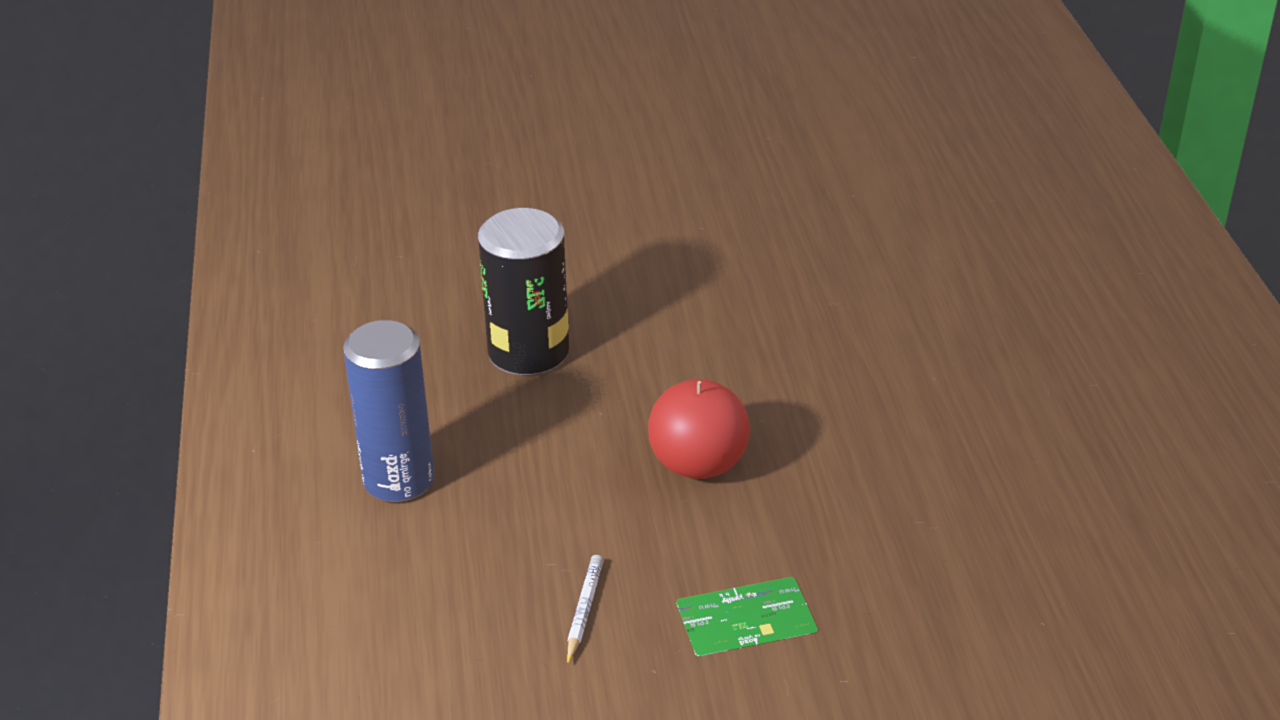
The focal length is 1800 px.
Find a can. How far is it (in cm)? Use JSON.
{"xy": [524, 291], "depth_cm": 137.8}
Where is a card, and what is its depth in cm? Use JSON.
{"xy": [746, 616], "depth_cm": 122.6}
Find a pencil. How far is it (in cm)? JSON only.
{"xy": [584, 604], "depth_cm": 122.7}
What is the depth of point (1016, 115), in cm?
173.9
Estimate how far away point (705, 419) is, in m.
1.293
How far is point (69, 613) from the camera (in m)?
2.437
